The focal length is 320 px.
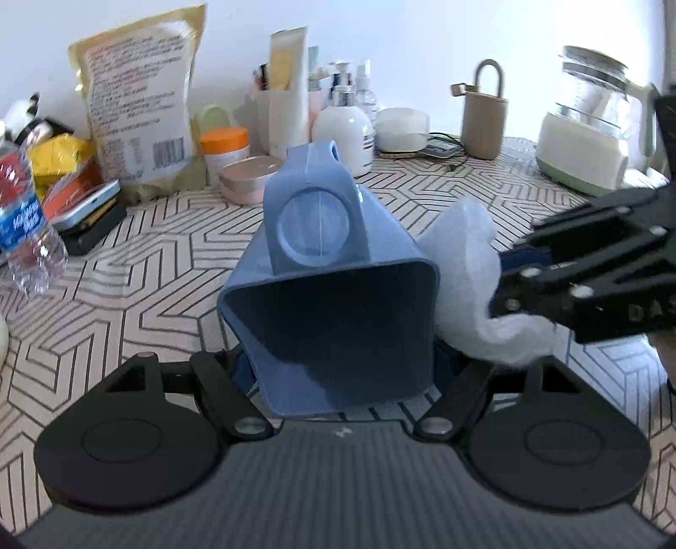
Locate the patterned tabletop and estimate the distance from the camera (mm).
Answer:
[126, 262], 226 mm

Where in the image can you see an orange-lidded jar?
[223, 145]

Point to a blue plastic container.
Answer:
[333,274]

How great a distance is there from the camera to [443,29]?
45.1 centimetres

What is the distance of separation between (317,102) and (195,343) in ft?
1.01

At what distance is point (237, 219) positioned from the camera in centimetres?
28.3

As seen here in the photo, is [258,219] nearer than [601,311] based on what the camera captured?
No

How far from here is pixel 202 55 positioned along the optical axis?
0.35m

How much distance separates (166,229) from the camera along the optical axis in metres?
0.27

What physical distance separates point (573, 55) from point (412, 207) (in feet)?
1.27

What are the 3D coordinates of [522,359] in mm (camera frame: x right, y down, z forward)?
(54, 29, 81)

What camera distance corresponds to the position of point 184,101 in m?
0.28

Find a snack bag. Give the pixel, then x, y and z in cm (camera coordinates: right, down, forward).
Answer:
(139, 110), at (-22.2, -17.0, 26.4)

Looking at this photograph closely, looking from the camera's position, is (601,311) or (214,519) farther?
(601,311)

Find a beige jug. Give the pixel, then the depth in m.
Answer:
(483, 114), 0.424 m

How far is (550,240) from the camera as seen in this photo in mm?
131

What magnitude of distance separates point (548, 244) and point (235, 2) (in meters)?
0.50

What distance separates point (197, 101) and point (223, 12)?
0.15m

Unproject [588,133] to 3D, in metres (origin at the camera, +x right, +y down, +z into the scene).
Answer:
(0.356, -0.189, 0.321)

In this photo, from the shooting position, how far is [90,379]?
13.2 centimetres

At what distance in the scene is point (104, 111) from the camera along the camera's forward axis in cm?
25.2

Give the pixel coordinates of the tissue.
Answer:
(473, 291)

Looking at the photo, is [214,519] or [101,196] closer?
[214,519]
